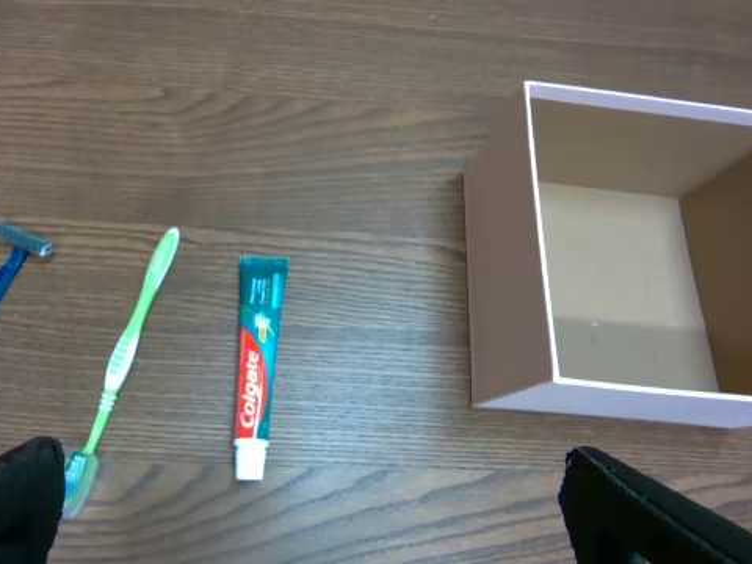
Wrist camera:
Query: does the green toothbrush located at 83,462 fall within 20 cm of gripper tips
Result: no
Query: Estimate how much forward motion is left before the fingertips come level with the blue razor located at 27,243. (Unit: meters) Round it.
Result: 0.24 m
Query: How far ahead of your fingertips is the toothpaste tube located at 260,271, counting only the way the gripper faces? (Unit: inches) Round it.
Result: 10 in
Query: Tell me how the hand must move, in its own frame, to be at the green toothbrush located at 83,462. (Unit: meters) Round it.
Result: left by 0.14 m; down by 0.15 m; forward by 0.15 m
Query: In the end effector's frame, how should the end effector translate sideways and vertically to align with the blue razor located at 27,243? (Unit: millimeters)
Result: left by 191 mm; down by 52 mm
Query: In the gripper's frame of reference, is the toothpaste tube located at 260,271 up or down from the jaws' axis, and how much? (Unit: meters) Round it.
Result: down by 0.07 m
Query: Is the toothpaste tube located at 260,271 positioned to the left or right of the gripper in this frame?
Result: left
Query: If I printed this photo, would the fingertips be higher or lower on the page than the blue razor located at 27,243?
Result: lower
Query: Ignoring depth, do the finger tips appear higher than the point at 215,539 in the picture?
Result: yes
